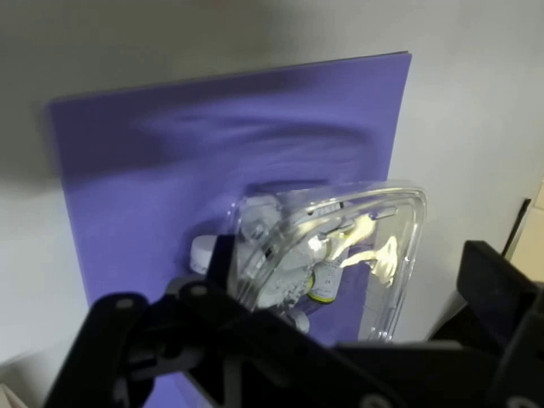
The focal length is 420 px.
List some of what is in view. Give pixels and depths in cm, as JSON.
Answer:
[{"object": "purple mat", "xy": [135, 158], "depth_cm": 18.6}, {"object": "yellow-banded bottle", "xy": [323, 298], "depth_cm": 31.3}]

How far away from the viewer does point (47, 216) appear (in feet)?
0.553

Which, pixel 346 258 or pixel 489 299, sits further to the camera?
pixel 346 258

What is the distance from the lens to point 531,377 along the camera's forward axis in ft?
0.252

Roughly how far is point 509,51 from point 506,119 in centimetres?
11.5

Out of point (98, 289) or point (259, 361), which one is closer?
point (259, 361)

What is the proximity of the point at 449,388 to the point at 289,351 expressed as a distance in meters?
0.033

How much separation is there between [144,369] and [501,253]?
89.7 centimetres

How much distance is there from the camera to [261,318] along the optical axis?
9.6 cm

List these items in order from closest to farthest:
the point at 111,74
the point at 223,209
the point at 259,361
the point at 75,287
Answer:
1. the point at 259,361
2. the point at 111,74
3. the point at 75,287
4. the point at 223,209

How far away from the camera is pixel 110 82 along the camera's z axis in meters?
0.166

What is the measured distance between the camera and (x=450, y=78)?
388mm

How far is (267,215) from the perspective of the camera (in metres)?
0.229

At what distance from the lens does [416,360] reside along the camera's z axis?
92mm

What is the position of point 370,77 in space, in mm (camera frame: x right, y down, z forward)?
(69, -89, 293)

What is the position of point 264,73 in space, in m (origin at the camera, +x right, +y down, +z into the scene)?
(-0.004, -0.069, 0.221)

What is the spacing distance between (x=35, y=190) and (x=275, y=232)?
0.119 metres

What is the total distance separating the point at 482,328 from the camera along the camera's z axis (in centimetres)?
70.1
